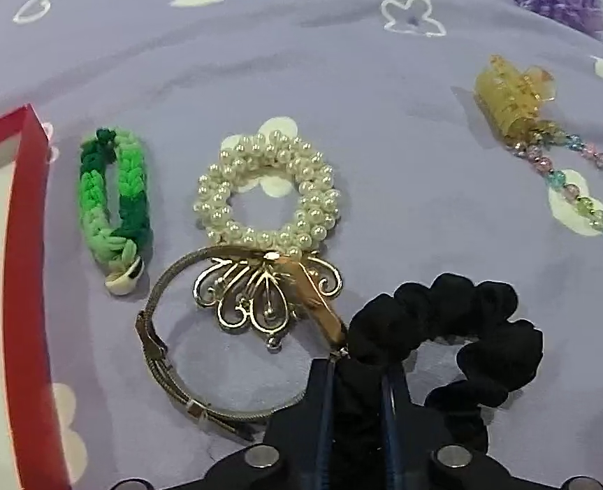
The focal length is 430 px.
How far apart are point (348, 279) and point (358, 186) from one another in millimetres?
43

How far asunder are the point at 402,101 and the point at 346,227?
0.082m

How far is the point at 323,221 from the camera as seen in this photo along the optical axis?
0.163 meters

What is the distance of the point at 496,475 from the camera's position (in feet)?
0.214

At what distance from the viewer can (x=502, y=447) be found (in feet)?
0.378

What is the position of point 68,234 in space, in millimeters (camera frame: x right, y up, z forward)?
(-104, 6, 172)

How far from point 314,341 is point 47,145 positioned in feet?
0.576

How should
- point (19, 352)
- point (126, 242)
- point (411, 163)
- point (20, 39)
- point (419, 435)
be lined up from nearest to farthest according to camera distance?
1. point (419, 435)
2. point (19, 352)
3. point (126, 242)
4. point (411, 163)
5. point (20, 39)

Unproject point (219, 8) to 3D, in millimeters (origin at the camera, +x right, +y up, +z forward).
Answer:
(-57, 151, 244)

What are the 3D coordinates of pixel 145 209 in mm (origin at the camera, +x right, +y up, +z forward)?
(-64, 15, 170)

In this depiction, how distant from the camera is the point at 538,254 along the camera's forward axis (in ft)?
0.521

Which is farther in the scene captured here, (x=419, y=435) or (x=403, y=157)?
(x=403, y=157)

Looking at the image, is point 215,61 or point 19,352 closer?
point 19,352

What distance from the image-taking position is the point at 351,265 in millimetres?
158

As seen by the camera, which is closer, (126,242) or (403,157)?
(126,242)

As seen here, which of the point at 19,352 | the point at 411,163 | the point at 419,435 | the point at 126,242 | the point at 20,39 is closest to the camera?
the point at 419,435

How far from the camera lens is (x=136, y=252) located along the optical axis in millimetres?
157

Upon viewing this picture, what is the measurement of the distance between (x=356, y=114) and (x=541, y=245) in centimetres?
10.4

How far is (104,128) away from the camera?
0.618 feet

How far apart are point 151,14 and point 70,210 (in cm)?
14.9

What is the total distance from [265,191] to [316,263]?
4.0cm

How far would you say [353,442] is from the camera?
105 millimetres

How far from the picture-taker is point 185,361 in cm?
14.2
